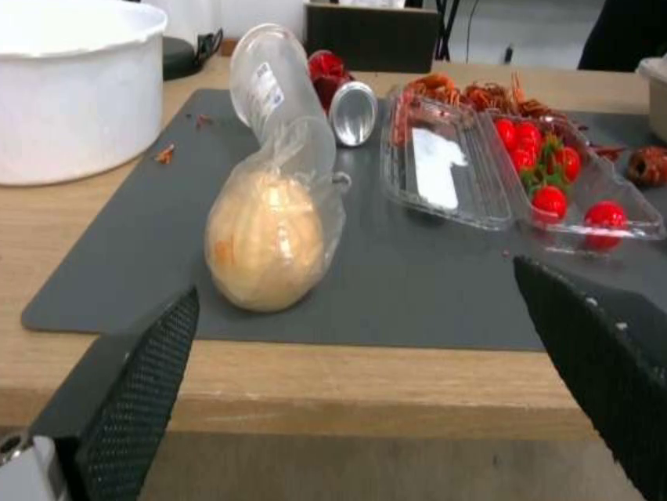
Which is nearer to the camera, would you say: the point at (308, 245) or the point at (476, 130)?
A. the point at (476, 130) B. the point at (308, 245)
B.
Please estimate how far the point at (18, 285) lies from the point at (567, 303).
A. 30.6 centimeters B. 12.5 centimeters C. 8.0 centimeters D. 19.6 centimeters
A.
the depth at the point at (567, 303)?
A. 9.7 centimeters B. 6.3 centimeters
A.
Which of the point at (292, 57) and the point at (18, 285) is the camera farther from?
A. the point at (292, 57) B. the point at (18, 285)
A.
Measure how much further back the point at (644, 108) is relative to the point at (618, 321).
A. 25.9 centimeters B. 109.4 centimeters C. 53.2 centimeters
C.
